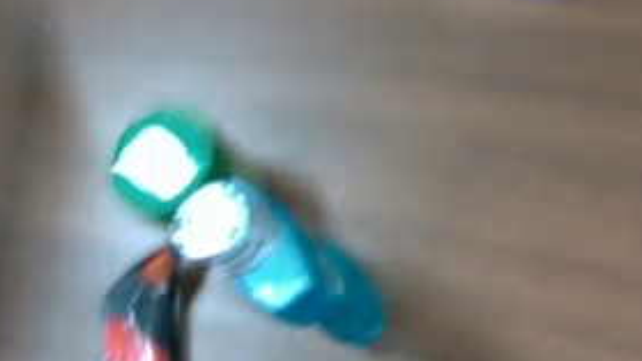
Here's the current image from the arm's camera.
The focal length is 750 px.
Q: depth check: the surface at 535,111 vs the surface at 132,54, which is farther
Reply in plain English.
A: The surface at 132,54, by depth.
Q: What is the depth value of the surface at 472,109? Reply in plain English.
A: Depth: 18.3 inches.
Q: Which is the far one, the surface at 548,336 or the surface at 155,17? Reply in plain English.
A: It would be the surface at 155,17.
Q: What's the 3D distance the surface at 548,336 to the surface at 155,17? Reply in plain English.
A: 14.1 inches
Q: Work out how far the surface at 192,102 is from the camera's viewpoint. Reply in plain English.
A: About 20.8 inches.
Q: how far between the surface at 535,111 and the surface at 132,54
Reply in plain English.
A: roughly 11.7 inches
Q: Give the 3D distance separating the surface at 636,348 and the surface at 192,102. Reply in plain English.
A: They're about 12.6 inches apart.
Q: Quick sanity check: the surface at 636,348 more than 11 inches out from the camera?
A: yep
